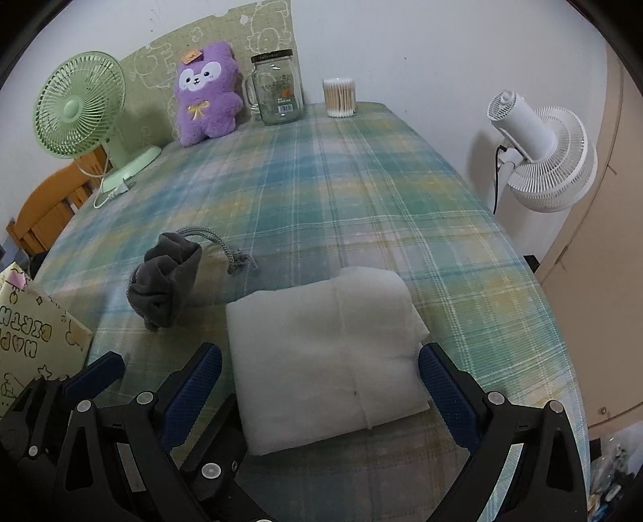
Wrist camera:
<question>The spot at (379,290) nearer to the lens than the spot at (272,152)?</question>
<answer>Yes.</answer>
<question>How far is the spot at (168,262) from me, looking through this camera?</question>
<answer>113 millimetres.</answer>
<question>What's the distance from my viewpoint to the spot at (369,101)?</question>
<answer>437 millimetres.</answer>
